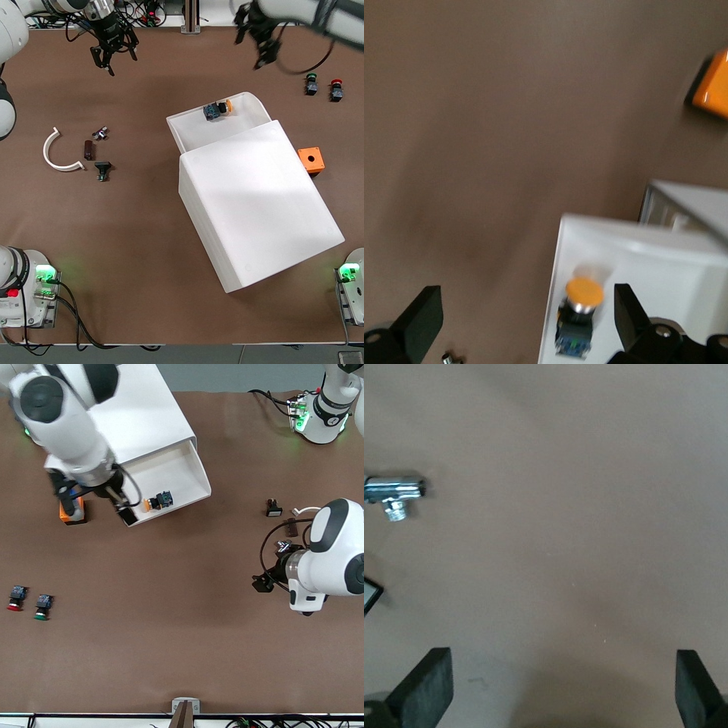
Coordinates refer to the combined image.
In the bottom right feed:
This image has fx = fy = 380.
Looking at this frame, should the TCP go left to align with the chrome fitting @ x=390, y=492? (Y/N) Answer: Y
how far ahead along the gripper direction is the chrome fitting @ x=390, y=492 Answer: Approx. 0.157 metres
